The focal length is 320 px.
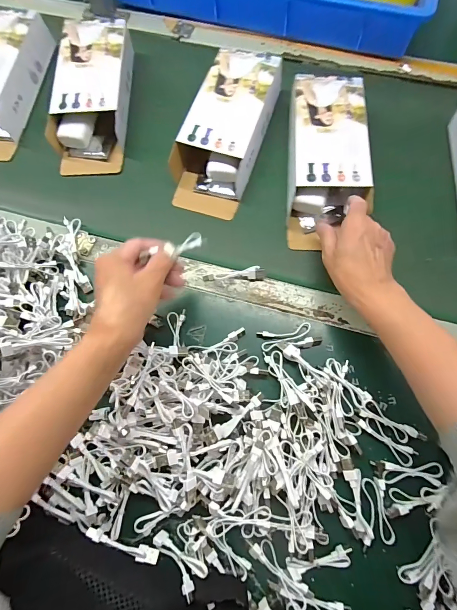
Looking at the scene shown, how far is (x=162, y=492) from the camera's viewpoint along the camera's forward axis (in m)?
0.324

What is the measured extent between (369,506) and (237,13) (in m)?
0.741

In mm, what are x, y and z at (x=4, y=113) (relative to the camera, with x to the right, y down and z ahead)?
(-331, -283, 493)

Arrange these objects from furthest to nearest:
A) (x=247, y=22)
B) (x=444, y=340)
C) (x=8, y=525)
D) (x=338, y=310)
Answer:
(x=247, y=22)
(x=338, y=310)
(x=444, y=340)
(x=8, y=525)

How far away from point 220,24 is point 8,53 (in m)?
0.343

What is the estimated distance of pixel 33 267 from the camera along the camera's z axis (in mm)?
420

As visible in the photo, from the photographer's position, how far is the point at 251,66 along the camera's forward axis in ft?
1.574

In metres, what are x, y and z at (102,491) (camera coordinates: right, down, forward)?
(-0.131, 0.195, 0.334)

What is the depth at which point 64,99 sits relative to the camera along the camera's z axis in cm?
47.7

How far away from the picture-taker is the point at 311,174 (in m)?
0.420

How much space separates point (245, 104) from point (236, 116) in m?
0.025

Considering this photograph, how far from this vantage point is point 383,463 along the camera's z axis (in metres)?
0.337

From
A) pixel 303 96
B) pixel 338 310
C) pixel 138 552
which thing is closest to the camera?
pixel 138 552

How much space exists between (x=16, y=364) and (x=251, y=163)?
401 millimetres

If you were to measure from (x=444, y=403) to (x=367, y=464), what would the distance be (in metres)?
0.118

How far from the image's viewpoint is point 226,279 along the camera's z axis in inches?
17.02

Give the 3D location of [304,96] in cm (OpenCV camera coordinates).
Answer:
(10.8, -29.4, 45.7)

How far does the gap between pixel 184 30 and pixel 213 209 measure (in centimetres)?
37.0

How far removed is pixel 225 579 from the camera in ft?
1.031

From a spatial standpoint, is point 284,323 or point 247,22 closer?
point 284,323

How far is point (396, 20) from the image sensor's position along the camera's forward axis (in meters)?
0.475

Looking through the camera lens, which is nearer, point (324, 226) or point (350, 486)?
point (350, 486)

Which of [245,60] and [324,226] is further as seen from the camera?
[245,60]
